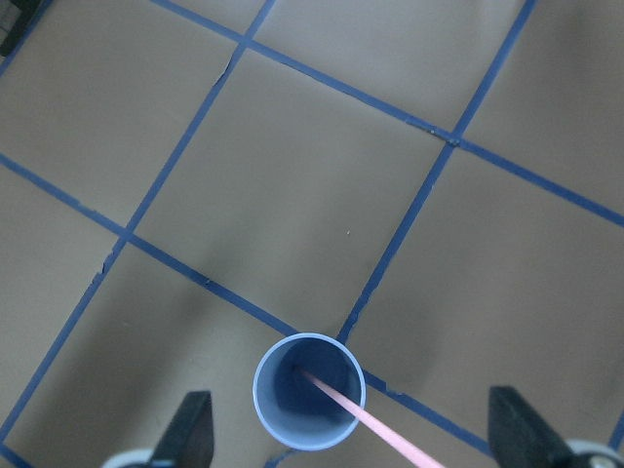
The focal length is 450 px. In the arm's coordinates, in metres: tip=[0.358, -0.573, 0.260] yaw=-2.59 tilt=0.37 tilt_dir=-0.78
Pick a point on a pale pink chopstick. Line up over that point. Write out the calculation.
Pale pink chopstick: pixel (361, 414)
Spot straight below the gripper: (354, 372)
Offset right in the picture ≈ 0.003 m
Offset up in the picture ≈ -0.025 m
Picture right, in the arm's axes = (cos(yaw), sin(yaw)) = (cos(-2.59), sin(-2.59)) = (-0.852, -0.524)
Picture up, in the arm's axes = (-sin(yaw), cos(yaw)) = (0.524, -0.852)
Move = offset right × picture right + offset up × picture up = 0.003 × (-0.852, -0.524) + (-0.025) × (0.524, -0.852) = (-0.016, 0.020) m
New position = tip + move = (0.358, -0.573) + (-0.016, 0.020) = (0.342, -0.553) m
Length of the move = √((-0.016)² + 0.020²) = 0.026 m
Lined up before the move (within 0.02 m)? 0.026 ≥ 0.02, so no
